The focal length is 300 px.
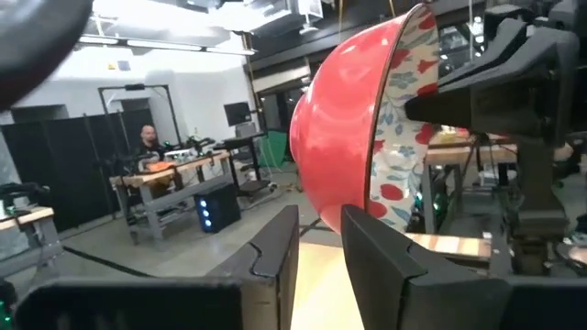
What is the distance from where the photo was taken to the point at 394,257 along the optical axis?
0.07m

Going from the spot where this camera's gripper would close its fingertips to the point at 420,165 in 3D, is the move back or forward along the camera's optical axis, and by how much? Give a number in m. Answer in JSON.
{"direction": "forward", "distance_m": 0.082}

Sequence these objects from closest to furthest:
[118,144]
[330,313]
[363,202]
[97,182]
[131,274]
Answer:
[363,202]
[330,313]
[131,274]
[118,144]
[97,182]

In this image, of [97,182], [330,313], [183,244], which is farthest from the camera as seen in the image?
[97,182]

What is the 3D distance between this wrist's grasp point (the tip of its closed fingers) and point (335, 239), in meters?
2.85

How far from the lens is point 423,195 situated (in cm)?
206.3

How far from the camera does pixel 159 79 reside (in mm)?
4621

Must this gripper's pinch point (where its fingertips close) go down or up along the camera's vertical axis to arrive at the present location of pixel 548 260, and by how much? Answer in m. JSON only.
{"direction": "down", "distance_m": 0.141}

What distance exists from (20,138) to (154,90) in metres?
1.75

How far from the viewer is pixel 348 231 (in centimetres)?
9.5

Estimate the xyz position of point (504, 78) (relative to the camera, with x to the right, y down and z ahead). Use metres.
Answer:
(0.109, -0.046, 0.152)

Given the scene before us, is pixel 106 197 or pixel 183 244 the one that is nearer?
pixel 183 244

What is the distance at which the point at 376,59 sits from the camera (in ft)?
0.38

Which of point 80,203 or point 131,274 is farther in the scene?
point 80,203

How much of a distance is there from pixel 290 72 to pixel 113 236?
3.75 m

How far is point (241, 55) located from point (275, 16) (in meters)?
1.26

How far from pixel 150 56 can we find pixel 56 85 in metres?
1.32

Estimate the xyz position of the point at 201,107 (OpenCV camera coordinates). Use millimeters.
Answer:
(-1598, -1021, 5039)

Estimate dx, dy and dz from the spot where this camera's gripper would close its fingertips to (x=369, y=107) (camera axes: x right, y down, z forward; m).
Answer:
(0.017, -0.041, 0.000)

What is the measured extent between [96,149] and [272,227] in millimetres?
5085

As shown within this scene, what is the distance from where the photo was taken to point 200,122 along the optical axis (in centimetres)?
503.8

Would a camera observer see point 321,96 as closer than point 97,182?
Yes

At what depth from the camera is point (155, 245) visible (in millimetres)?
3347

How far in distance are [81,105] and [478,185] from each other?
505.9cm

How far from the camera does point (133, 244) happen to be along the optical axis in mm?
3499

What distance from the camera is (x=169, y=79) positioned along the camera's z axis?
185.30 inches

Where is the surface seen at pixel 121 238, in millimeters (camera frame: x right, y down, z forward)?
(-2206, 902, 3740)
